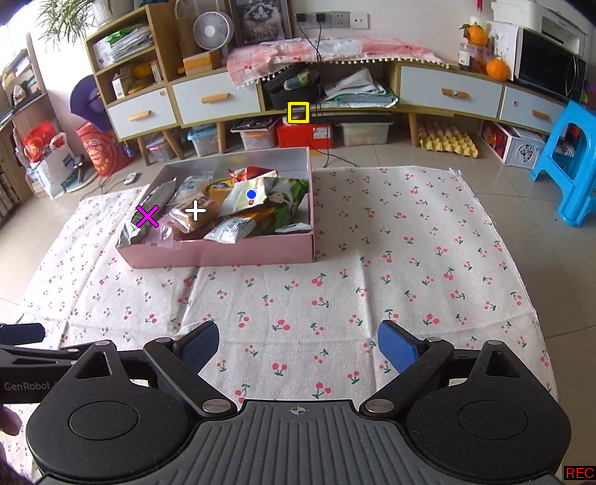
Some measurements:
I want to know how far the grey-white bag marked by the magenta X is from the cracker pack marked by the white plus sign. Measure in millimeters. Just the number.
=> 78
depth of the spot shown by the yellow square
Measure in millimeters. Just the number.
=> 1003
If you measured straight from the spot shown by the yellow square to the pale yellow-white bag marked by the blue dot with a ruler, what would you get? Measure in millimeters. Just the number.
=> 847
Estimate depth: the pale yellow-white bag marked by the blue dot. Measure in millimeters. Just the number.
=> 323
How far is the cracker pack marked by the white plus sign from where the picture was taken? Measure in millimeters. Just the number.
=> 289
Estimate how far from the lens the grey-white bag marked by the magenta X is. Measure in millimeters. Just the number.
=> 308
